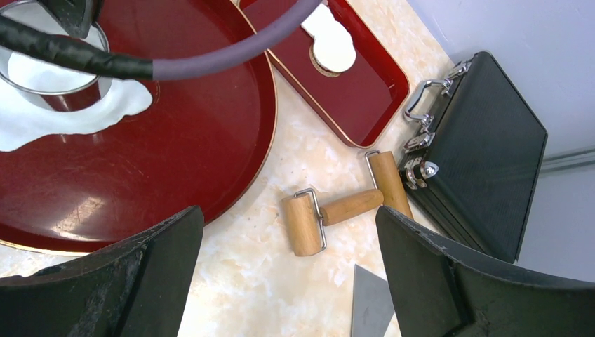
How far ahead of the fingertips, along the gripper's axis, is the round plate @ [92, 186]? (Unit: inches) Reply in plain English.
Along where the gripper points, the separation between its tips and the round plate @ [92, 186] is 2.9 inches.
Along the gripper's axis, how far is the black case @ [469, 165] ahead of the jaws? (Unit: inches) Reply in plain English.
Ignoring sideways offset, the black case @ [469, 165] is ahead of the fingertips along the gripper's pointing direction by 7.3 inches.
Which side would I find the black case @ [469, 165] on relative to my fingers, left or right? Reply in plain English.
To line up with the black case @ [469, 165], the gripper must shift right.
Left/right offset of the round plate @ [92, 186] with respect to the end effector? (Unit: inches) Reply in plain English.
To line the gripper up with the round plate @ [92, 186], it needs to move 6.6 inches to the left.
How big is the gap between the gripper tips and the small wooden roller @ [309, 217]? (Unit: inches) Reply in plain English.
The gap between the jaw tips and the small wooden roller @ [309, 217] is about 6.7 inches.
